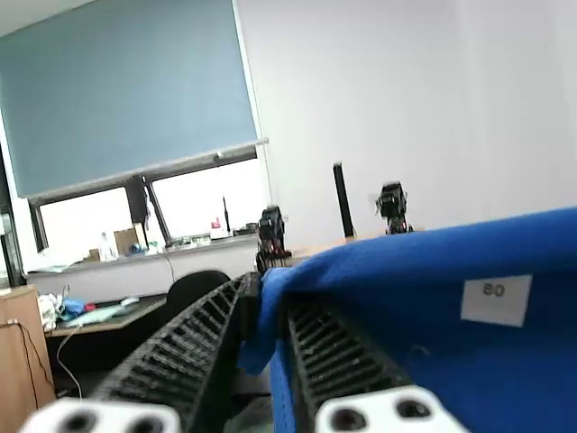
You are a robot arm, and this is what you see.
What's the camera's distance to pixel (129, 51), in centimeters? Approximately 245.9 centimeters.
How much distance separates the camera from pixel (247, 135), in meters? Approximately 2.300 meters.
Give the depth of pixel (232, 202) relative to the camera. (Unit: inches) Approximately 97.2 inches.
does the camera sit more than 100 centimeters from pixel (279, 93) Yes.
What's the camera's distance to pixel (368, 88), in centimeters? Approximately 206.2 centimeters.
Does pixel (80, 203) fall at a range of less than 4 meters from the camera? Yes.
